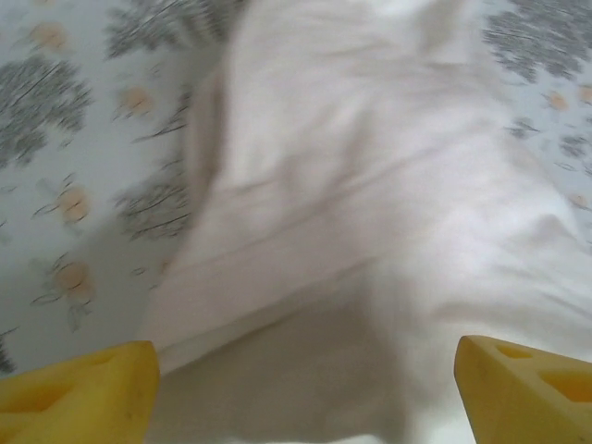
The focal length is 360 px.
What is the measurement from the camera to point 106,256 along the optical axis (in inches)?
6.41

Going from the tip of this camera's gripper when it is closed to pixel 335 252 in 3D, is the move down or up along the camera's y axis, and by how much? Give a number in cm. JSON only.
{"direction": "up", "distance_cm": 2.5}

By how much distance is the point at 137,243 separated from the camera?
16.7cm

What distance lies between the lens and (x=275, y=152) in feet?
0.420

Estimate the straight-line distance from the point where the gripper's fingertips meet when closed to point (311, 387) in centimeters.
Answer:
3.3

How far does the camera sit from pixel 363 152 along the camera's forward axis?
0.399ft

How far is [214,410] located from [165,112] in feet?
0.475

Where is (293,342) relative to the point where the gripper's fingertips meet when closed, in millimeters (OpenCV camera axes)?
(-4, 5, 25)

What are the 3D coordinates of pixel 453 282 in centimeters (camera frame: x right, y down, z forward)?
(5.3, 2.1, 12.3)

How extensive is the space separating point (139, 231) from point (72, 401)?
11.4cm

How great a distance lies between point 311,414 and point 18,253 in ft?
0.465

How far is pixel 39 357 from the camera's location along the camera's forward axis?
0.482 ft

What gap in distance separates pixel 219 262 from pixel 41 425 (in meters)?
0.065

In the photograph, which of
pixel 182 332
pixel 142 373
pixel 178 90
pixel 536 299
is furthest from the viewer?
pixel 178 90

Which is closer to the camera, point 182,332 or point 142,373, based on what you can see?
point 142,373

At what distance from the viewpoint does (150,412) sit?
0.091 metres

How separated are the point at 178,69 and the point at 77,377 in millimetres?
172

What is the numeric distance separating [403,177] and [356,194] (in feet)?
0.057

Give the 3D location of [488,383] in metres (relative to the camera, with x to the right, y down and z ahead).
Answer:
(0.042, 0.035, 0.078)

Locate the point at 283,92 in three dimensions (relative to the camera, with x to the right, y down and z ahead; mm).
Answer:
(-6, -47, 129)

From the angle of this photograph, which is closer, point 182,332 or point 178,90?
point 182,332

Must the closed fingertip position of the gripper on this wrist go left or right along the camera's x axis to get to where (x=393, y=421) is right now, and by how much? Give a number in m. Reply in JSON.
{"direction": "right", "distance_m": 0.029}

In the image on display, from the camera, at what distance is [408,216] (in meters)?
0.119

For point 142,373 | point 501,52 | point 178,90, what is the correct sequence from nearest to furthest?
point 142,373, point 178,90, point 501,52

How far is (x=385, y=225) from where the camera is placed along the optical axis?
0.117 meters

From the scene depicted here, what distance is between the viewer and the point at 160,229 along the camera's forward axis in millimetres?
171

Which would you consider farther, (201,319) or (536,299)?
(536,299)
